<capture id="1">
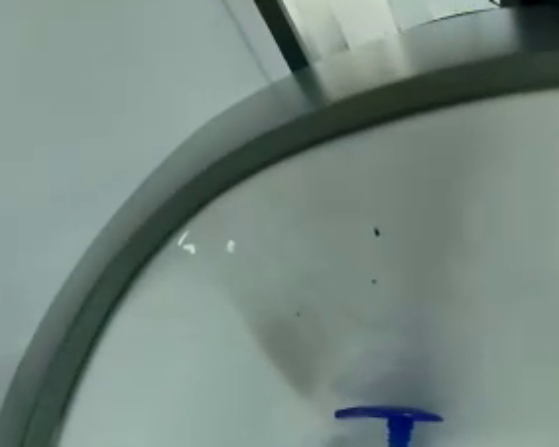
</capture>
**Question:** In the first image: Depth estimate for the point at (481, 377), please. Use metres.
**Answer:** 0.091 meters

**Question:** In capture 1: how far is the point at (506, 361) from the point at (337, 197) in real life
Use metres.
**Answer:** 0.097 meters

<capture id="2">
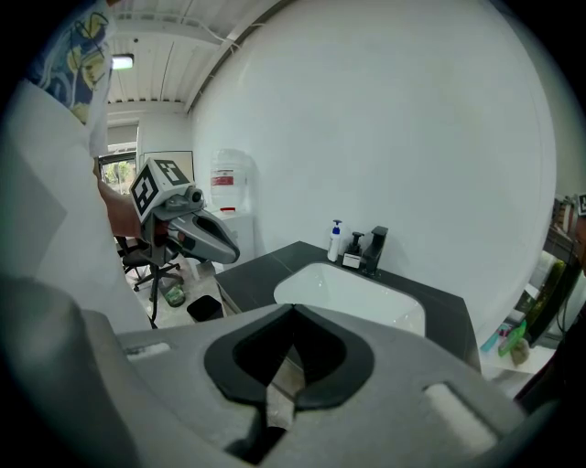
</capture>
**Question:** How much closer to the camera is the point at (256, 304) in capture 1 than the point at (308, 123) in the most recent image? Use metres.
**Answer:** 0.435 meters

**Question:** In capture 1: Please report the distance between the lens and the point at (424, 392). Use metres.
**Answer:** 0.101 meters

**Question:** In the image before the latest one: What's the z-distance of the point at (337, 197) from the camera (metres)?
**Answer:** 0.115 meters

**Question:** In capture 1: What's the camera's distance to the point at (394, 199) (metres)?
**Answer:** 0.108 meters

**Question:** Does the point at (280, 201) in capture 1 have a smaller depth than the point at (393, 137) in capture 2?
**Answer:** yes

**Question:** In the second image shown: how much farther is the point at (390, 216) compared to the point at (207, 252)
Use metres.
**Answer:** 0.277 meters

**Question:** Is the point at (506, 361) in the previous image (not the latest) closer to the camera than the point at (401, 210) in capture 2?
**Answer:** yes

